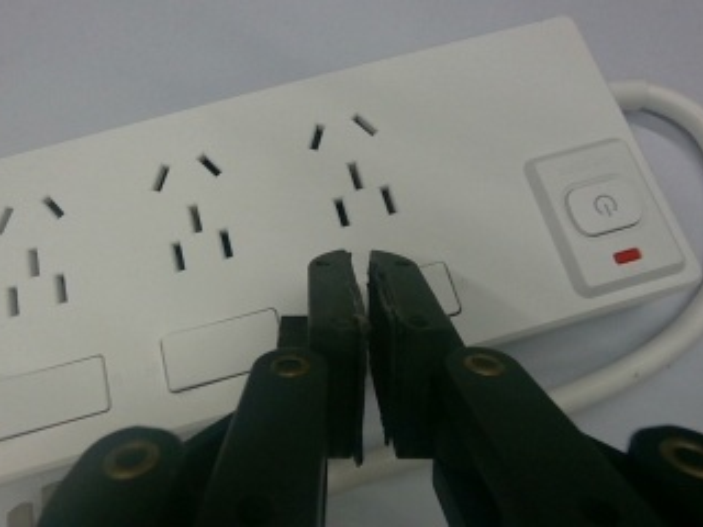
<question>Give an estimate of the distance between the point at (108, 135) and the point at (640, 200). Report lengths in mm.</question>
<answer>146 mm</answer>
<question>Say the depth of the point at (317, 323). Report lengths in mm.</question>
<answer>78 mm</answer>
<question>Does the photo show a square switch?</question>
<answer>Yes</answer>
